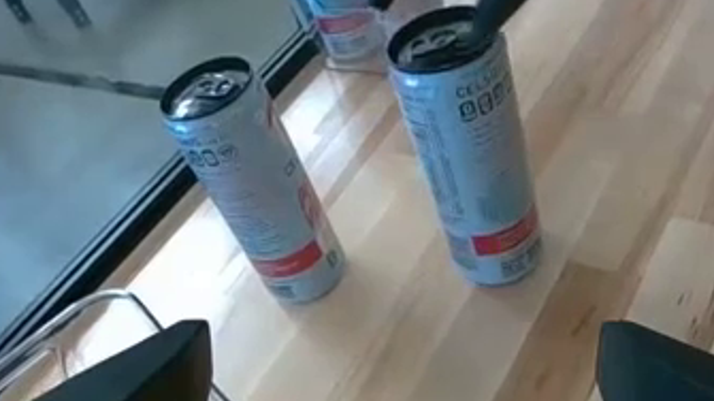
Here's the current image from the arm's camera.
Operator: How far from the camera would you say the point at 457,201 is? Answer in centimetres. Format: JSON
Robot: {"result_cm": 37.0}
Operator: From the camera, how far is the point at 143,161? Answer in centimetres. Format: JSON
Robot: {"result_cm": 247.8}
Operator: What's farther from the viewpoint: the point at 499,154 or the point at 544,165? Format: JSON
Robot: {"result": "point at 544,165"}
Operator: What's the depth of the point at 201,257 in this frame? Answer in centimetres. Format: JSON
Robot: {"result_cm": 51.8}
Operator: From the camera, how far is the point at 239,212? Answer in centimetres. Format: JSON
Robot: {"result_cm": 39.8}
